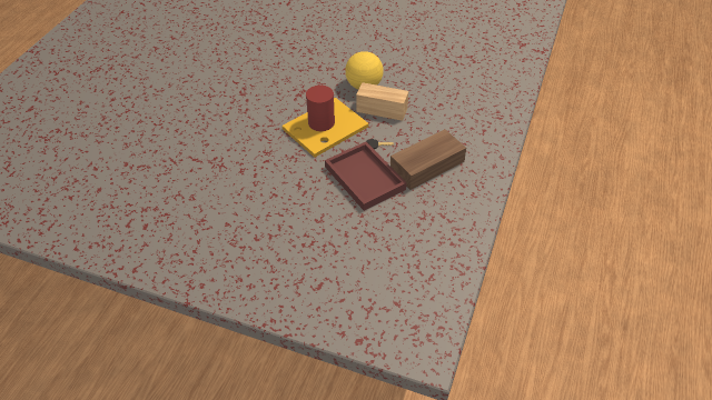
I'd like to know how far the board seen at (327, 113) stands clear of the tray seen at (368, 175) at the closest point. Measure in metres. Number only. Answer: 0.028
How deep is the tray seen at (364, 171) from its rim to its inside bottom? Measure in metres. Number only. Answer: 0.010
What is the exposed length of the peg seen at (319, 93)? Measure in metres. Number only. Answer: 0.061
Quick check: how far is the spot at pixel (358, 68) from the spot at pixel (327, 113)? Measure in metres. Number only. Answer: 0.115
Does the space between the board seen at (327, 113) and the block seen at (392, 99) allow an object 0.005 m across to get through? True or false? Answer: True.
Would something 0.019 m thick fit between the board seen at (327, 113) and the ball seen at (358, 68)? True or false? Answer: True.
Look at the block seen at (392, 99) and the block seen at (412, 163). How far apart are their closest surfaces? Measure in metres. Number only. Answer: 0.082
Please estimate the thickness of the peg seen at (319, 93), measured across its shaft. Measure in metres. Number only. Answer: 0.044
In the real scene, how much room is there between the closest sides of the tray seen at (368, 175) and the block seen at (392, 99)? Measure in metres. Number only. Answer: 0.082
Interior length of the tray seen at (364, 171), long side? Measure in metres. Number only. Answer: 0.100
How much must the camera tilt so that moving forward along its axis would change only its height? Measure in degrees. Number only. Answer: 42
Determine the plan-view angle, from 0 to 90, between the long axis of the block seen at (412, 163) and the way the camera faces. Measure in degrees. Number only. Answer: 56
